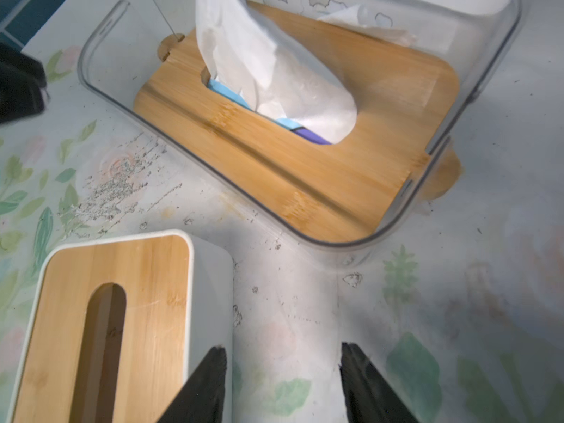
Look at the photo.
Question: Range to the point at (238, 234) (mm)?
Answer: 201

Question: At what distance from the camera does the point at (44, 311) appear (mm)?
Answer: 156

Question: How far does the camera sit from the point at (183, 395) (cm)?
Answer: 6.7

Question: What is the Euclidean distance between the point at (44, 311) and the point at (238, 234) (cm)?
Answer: 14.0

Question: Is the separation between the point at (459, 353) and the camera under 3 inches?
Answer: No

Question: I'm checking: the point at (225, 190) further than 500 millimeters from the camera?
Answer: No

